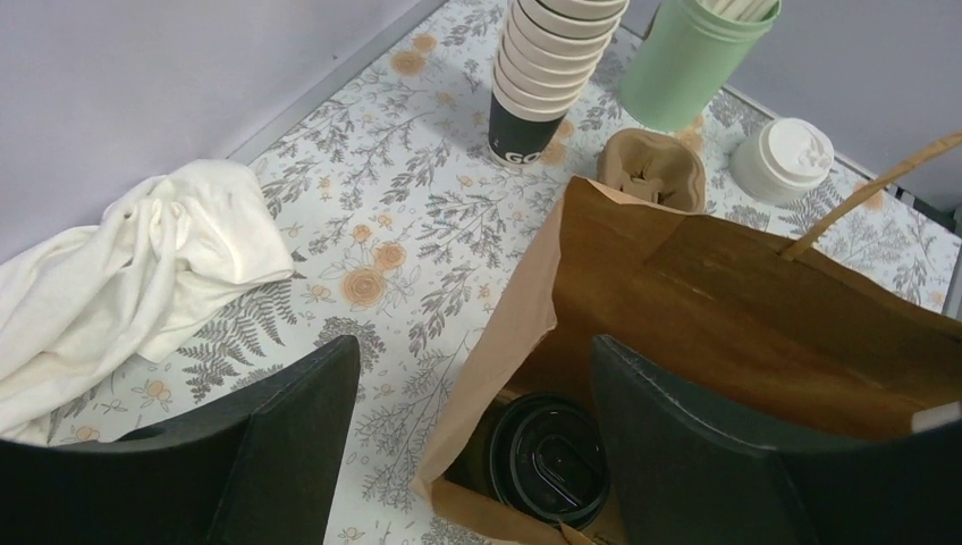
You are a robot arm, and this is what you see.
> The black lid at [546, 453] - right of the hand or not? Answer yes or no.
yes
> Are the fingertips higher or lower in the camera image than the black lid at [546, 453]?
higher
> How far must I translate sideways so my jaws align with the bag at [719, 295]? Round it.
right by 4 inches
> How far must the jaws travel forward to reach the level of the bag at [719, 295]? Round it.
roughly 2 inches
